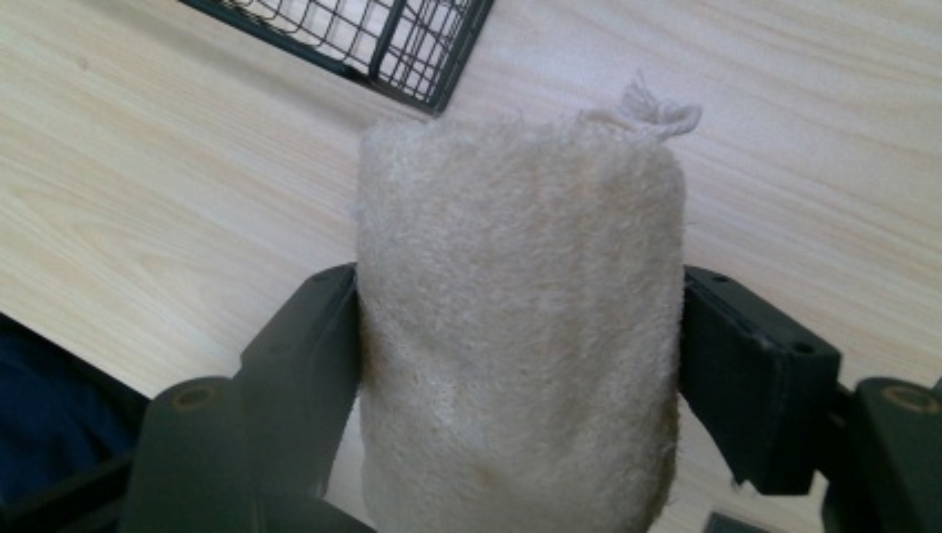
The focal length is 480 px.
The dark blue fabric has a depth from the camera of 31.9 cm.
